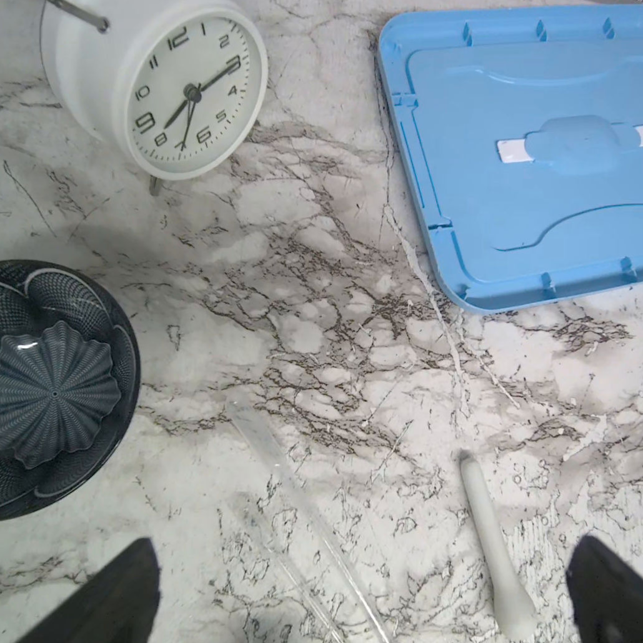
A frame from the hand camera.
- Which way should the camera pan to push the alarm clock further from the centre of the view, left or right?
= right
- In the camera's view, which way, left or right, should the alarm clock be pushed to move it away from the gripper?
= left
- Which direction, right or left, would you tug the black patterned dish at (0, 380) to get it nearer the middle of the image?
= right
